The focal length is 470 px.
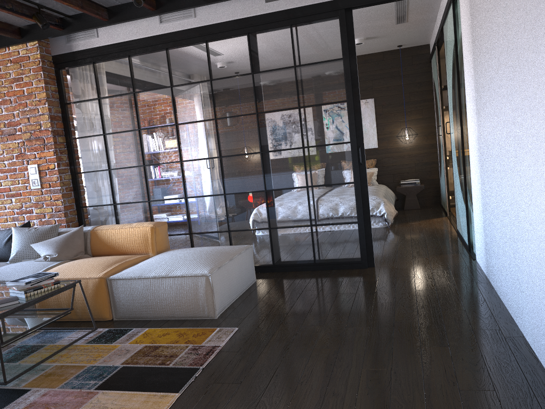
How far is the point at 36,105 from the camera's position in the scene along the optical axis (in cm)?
494

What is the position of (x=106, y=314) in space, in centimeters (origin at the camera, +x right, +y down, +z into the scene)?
(-130, 84, 370)

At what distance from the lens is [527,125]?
220 cm

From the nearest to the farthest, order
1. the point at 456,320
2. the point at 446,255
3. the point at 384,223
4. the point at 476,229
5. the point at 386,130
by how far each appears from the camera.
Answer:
the point at 456,320
the point at 476,229
the point at 446,255
the point at 384,223
the point at 386,130

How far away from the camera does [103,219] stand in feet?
16.9

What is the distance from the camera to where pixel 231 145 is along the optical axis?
465 centimetres

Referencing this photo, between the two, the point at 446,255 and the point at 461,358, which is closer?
the point at 461,358

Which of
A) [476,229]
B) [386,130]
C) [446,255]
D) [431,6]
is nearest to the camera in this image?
[476,229]

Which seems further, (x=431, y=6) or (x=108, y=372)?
(x=431, y=6)

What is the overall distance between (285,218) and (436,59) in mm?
3822

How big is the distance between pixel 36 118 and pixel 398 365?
4.39 meters

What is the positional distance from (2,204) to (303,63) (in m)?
3.63

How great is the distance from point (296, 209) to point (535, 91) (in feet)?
8.97

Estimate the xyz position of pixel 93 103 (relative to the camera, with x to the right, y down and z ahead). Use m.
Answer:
(-1.89, -1.10, 4.99)

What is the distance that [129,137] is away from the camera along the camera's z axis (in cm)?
493

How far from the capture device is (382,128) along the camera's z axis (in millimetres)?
8313

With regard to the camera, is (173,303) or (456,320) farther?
(173,303)

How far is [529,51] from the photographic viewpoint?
2.07 metres

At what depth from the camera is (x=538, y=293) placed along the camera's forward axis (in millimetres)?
2251

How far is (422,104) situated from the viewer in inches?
318

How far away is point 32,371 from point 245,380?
1.37 metres

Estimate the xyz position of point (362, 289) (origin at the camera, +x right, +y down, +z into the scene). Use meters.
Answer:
(0.72, 0.66, 3.81)

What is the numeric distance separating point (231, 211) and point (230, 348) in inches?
79.7
